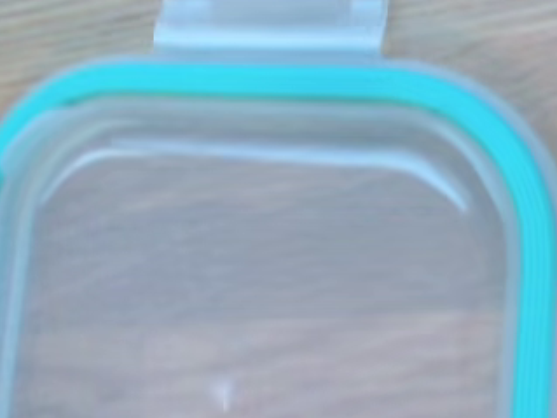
> How far does the camera sit from the spot at (276, 292), in cm?
roughly 20.7 cm
> Estimate the distance from the camera to the spot at (344, 202). (Unit: cm)
roughly 20.5 cm
> How far is the spot at (276, 292) to the spot at (416, 231), in cm?
roughly 3.1 cm
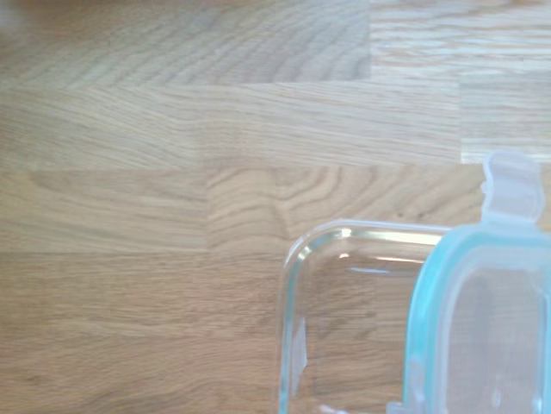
> How far does the camera sit from the spot at (199, 78), in cm?
roughly 31.6 cm
> Estimate the distance from the camera to the spot at (317, 126). (Unit: cm)
roughly 30.8 cm
> How far is the spot at (281, 75) to the spot at (139, 207), in cm?
roughly 11.7 cm
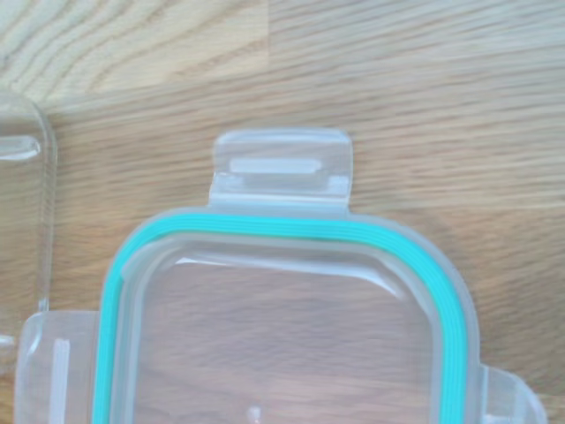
> How far does the camera sit from the spot at (26, 50), in cm?
roughly 22.2 cm
> Estimate the distance from the camera to the spot at (66, 236). (Unit: cm)
roughly 20.8 cm
> How far is the spot at (408, 278) to the spot at (66, 236), in cm?
roughly 13.3 cm
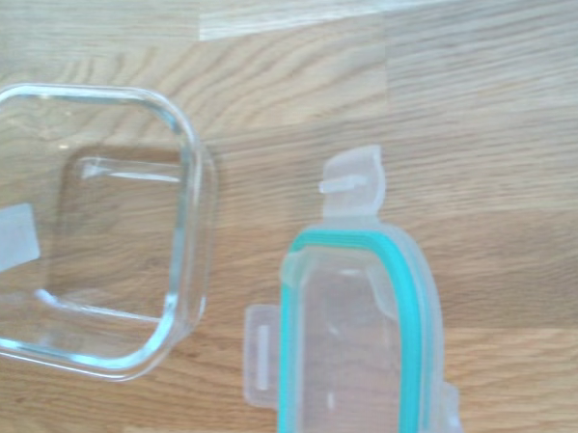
> How far does the camera sit from the spot at (533, 321), in cm?
roughly 24.8 cm
> Estimate the distance from the camera to the spot at (109, 256). (Unit: cm)
roughly 31.8 cm
> How far is the spot at (533, 321) to the spot at (230, 157), in cm?
roughly 16.4 cm
